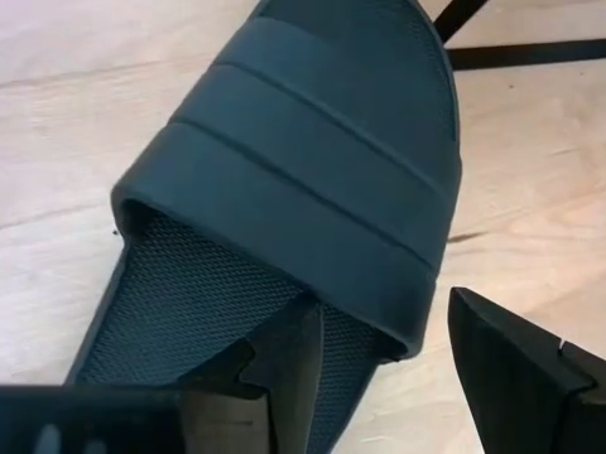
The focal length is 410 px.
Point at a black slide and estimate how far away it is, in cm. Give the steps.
Pixel: (285, 194)
Opposite edges: (127, 170), (444, 246)
Apparent size = √((444 - 127)² + (246 - 170)²) = 326 px
Actual size ≈ 9.1 cm
Distance from the camera = focal length · actual size / apparent size = 410 · 9.1 / 326 = 11.4 cm
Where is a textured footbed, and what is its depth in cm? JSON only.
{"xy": [196, 295], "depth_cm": 12.4}
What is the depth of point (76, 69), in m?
0.14
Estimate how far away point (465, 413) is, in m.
0.18
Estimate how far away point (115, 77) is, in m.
0.14
